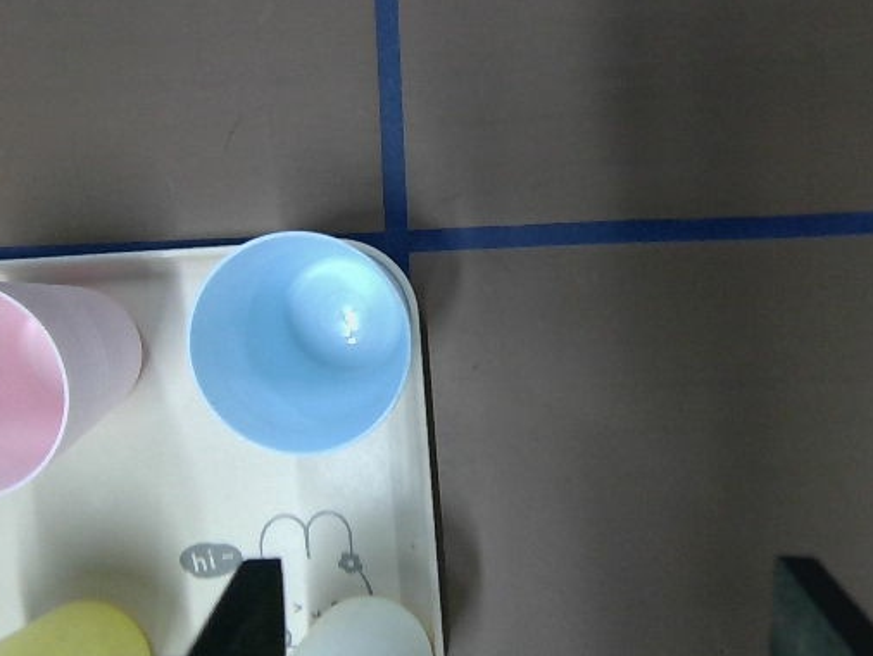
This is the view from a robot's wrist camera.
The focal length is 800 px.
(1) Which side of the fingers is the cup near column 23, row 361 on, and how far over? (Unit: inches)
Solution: 7.7 in left.
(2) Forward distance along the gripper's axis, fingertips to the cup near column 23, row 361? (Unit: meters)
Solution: Approximately 0.167 m.
